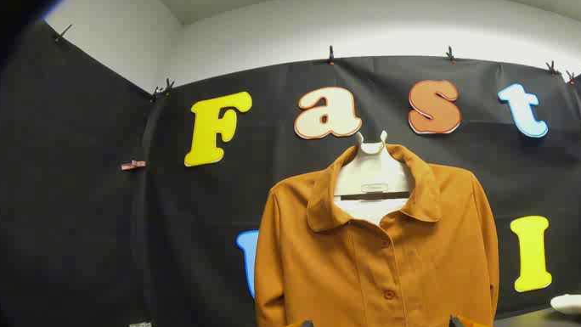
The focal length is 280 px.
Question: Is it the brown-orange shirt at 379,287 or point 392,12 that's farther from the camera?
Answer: point 392,12

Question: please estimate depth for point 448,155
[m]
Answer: 0.85

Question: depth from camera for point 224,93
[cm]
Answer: 112

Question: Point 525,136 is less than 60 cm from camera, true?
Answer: no

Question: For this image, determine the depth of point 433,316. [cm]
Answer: 34

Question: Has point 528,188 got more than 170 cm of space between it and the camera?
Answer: no

